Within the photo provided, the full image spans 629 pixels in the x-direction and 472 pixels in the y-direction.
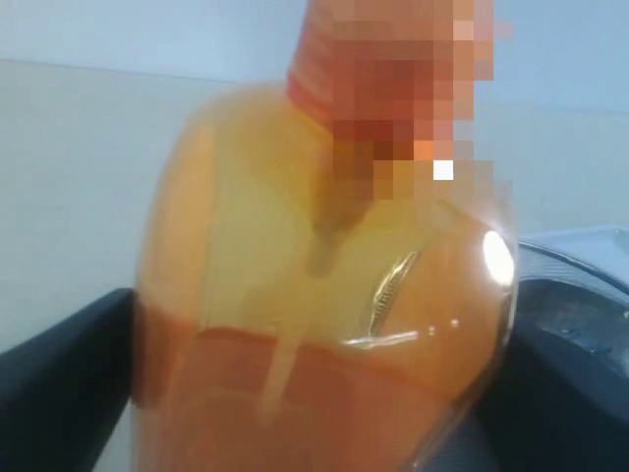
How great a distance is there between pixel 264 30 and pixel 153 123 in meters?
0.171

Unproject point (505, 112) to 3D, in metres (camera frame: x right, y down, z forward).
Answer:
(0.282, -0.149, 0.712)

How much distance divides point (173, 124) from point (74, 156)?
10.8 cm

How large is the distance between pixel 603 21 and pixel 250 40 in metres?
0.487

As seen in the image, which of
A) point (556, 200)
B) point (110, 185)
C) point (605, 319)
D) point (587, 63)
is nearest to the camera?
point (605, 319)

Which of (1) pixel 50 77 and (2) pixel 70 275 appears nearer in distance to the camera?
(2) pixel 70 275

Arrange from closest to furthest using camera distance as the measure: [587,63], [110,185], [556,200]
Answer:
[110,185] < [556,200] < [587,63]

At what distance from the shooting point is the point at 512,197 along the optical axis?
52.2 centimetres

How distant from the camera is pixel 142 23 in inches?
20.37

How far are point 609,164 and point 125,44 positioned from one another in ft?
2.010

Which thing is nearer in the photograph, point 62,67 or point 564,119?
point 62,67

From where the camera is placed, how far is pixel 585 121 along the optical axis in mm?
750

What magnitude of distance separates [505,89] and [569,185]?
8.00 inches

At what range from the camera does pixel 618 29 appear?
683 millimetres

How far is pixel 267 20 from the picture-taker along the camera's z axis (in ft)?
1.796

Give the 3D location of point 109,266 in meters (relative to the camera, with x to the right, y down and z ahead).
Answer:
(-0.139, 0.036, 0.333)

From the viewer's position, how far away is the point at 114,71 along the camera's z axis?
1.809 ft

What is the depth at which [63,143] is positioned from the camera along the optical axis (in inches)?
17.07

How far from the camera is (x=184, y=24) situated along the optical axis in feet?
1.731

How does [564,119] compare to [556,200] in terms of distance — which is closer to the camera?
[556,200]

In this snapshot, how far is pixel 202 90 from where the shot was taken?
56.8 centimetres

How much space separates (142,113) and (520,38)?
1.629 feet

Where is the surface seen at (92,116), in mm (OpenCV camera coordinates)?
(-214, -95, 476)
